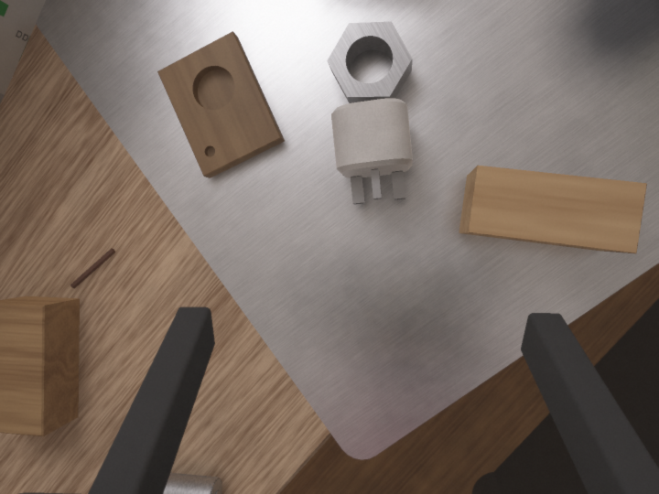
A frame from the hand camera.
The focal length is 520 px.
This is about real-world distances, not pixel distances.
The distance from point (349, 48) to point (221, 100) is 8 centimeters.
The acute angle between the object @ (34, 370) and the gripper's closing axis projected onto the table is 89 degrees.
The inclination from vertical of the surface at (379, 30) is 90 degrees.
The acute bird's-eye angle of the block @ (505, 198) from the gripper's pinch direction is 7 degrees.
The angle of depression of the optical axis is 82 degrees.
